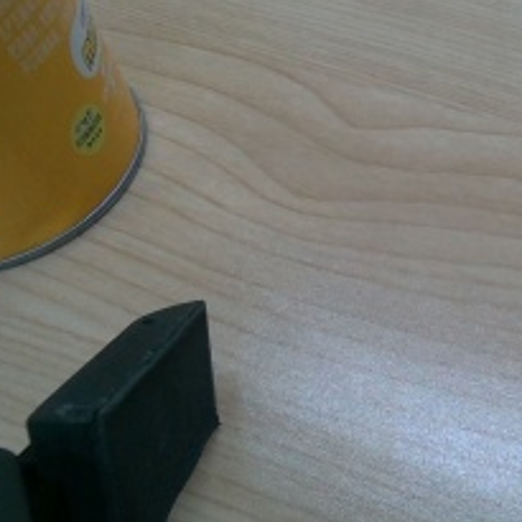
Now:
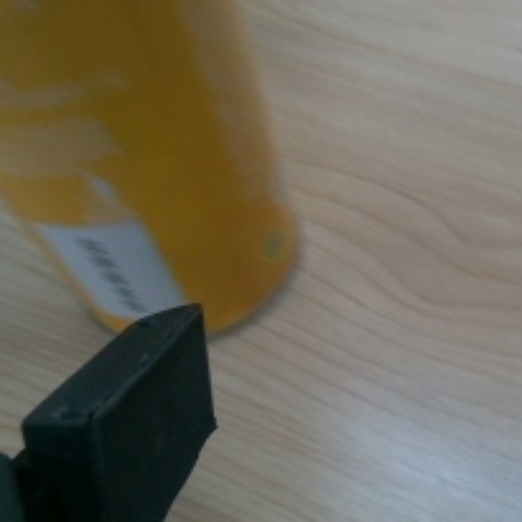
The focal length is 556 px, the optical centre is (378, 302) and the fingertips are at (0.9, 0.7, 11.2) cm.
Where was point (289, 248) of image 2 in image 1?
[128, 141]
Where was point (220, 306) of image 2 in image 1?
[32, 218]
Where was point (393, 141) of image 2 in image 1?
[263, 8]
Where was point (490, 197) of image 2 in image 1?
[381, 70]
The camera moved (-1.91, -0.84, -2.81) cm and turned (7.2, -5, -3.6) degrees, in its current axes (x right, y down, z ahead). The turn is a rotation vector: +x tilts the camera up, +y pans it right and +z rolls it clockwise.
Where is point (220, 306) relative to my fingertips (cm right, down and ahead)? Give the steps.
Match in image 1: (32, 218)
Lens distortion: small
Without the rotation = (32, 218) rotated by (-7.2, 5, 3.6) degrees = (103, 272)
Parallax in x = 103 − 220 = -117 px
Pixels from centre = 103 − 378 = -275 px
Depth = (focal length × move right − pixels from centre × move ahead) / parallax = (556 × (-1.91) − (-275) × (-2.81)) / (-117) = (-1061.96 − 772.75) / (-117) = -1834.71 / (-117) = 15.7 cm
Right of the camera = (x − centre x) × depth / focal length = (220 − 378) × 15.7 / 556 = -4.5 cm
Down from the camera = (y − centre y) × depth / focal length = (306 − 302) × 15.7 / 556 = 0.1 cm
From the fingertips = (right, down, depth) − fingertips = (-4.5, 0.1, 15.7) − (0.9, 0.7, 11.2) = (-5.4, -0.6, 4.5) cm
Between the fingers? no
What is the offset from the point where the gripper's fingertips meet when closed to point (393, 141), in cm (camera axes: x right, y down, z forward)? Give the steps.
Match in image 1: (263, 8)
Lens distortion: small
Without the rotation = (263, 8) rotated by (-7.2, 5, 3.6) degrees = (333, 91)
Parallax in x = 333 − 393 = -60 px
Pixels from centre = 333 − 378 = -45 px
Depth = (focal length × move right − pixels from centre × move ahead) / parallax = (556 × (-1.91) − (-45) × (-2.81)) / (-60) = (-1061.96 − 126.45) / (-60) = -1188.41 / (-60) = 19.8 cm
Right of the camera = (x − centre x) × depth / focal length = (393 − 378) × 19.8 / 556 = 0.5 cm
Down from the camera = (y − centre y) × depth / focal length = (141 − 302) × 19.8 / 556 = -5.7 cm
From the fingertips = (right, down, depth) − fingertips = (0.5, -5.7, 19.8) − (0.9, 0.7, 11.2) = (-0.4, -6.4, 8.6) cm
Between the fingers? no
